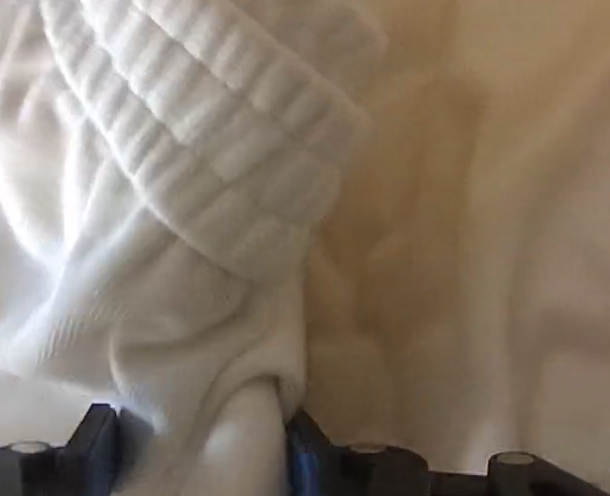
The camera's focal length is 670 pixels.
Between the spot at x=555, y=292 and the spot at x=289, y=126, the one more in the foreground is the spot at x=289, y=126.
The estimated distance from the spot at x=555, y=292 to the spot at x=145, y=203 is 8.4 cm.
The z-distance from the camera to the spot at x=595, y=411 is 12.0 cm.
